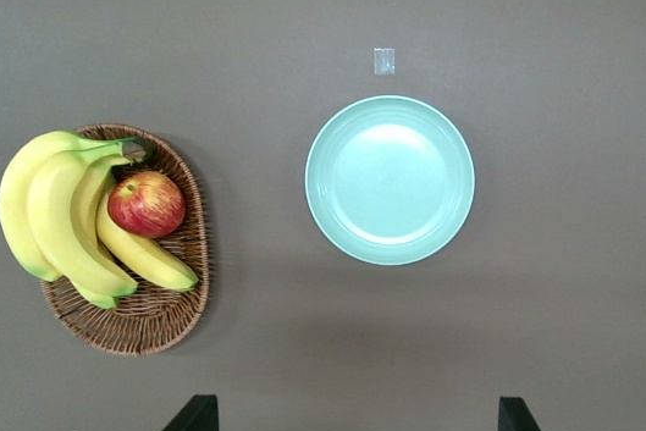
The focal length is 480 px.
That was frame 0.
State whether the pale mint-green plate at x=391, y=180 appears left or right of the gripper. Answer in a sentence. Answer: The side of the gripper that the pale mint-green plate at x=391, y=180 is on is the right.
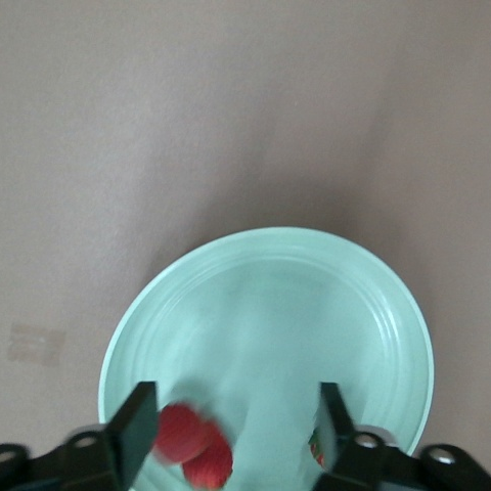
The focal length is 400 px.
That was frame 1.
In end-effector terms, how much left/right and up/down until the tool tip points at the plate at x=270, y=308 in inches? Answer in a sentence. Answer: To line the gripper up with the plate at x=270, y=308, it should move 0.6 in right and 0.8 in up.
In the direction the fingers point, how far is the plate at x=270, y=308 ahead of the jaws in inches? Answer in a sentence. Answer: Looking down the gripper's axis, the fingertips are behind the plate at x=270, y=308 by 3.2 in.
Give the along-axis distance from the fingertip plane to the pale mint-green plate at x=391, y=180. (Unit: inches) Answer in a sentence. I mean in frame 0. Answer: The approach depth from the fingertips to the pale mint-green plate at x=391, y=180 is about 16.4 in.
